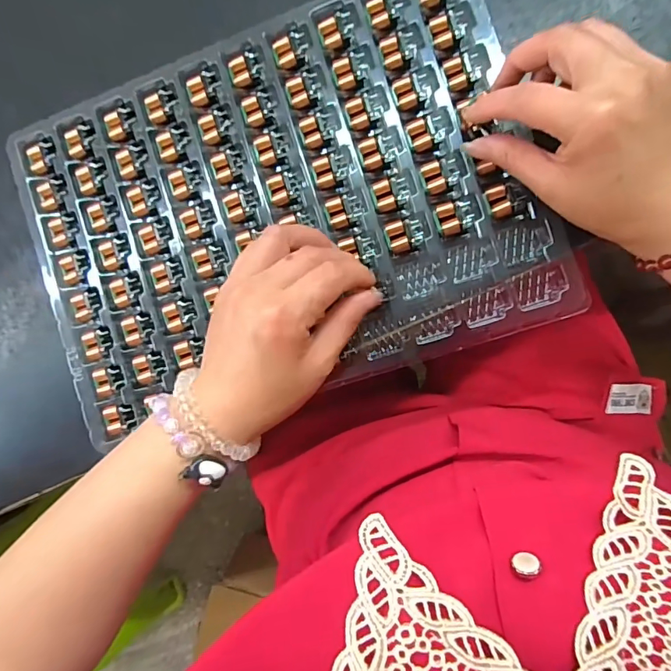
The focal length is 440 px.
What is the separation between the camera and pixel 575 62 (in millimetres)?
209

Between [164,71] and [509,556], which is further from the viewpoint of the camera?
[164,71]

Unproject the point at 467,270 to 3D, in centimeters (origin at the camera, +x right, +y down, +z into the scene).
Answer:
(8.5, -4.2, 28.3)

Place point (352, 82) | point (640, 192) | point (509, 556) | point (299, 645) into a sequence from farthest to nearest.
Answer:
point (352, 82) > point (640, 192) > point (509, 556) > point (299, 645)

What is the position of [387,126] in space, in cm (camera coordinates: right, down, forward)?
(3.3, -13.2, 27.8)

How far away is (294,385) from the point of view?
0.227m

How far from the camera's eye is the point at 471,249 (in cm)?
28.1

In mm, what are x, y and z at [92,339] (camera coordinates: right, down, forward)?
(-171, 2, 315)

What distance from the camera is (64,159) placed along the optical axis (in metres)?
0.316

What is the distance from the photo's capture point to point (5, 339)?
13.44 inches

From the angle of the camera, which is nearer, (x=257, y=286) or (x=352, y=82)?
(x=257, y=286)

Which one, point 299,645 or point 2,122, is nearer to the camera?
point 299,645

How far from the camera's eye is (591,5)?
0.271 meters

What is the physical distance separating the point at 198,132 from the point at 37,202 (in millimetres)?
130

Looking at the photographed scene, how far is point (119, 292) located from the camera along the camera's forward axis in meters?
0.310

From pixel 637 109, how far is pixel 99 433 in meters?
0.361

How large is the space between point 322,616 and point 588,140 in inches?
9.33

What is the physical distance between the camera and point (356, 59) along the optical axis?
0.282m

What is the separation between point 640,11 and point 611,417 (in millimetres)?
273

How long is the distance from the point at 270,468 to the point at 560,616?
30.6 cm

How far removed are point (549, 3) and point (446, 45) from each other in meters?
0.070

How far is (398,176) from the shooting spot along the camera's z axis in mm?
278

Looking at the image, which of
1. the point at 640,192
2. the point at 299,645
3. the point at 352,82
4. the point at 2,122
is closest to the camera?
the point at 299,645
